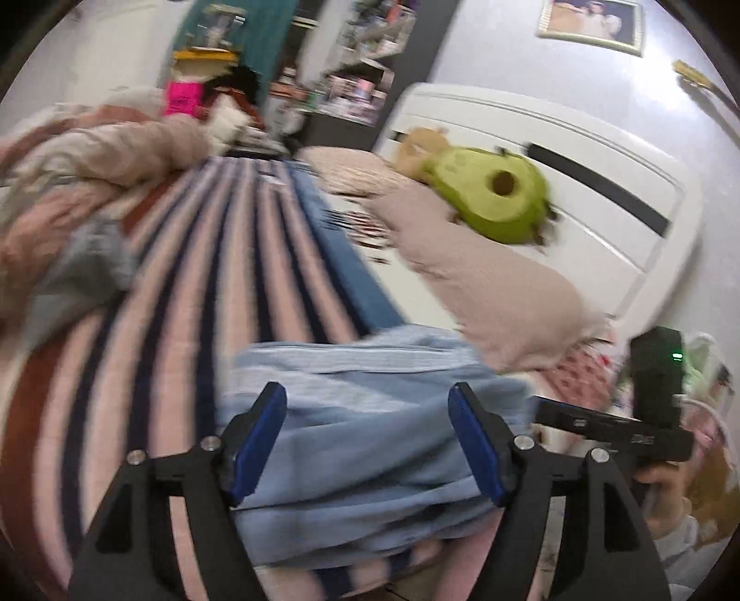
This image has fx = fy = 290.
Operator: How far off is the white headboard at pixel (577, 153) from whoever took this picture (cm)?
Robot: 57.6 cm, roughly.
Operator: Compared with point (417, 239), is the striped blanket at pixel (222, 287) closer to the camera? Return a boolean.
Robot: True
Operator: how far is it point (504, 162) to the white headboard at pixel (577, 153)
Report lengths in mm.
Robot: Looks like 262 mm.
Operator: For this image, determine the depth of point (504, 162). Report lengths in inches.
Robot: Depth: 26.0 in.
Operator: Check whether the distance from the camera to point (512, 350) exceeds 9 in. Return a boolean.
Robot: True
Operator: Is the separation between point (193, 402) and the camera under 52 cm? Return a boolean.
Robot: True
